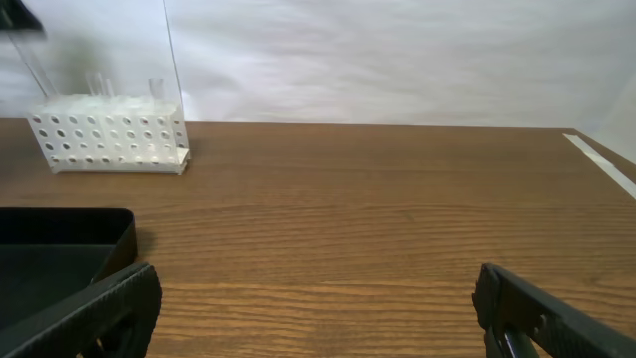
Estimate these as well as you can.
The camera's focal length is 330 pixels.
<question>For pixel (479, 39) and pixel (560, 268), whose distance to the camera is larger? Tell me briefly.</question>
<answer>Of the pair pixel (479, 39) and pixel (560, 268), the one farther out is pixel (479, 39).</answer>
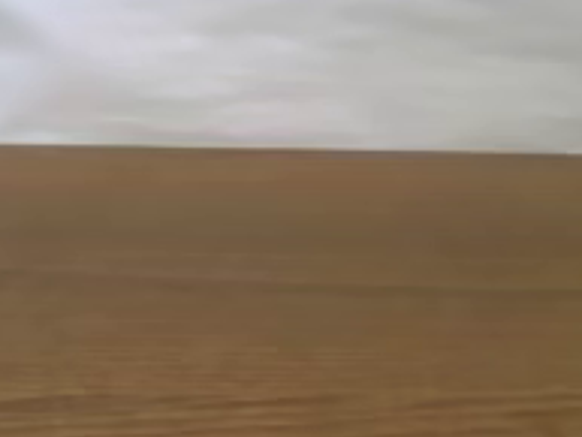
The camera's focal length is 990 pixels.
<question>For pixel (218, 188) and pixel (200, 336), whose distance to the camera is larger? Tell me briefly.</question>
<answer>Of the pair pixel (218, 188) and pixel (200, 336), the one farther out is pixel (218, 188).</answer>
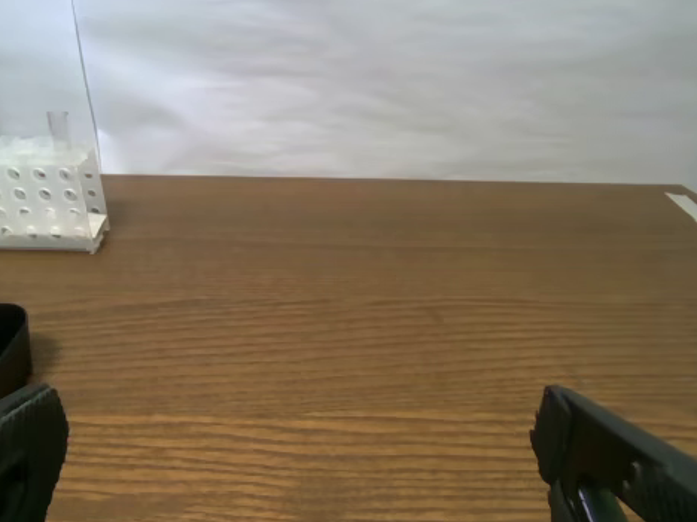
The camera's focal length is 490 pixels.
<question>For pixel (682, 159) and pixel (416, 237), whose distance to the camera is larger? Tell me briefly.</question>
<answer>Of the pair pixel (682, 159) and pixel (416, 237), the one farther out is pixel (682, 159).</answer>
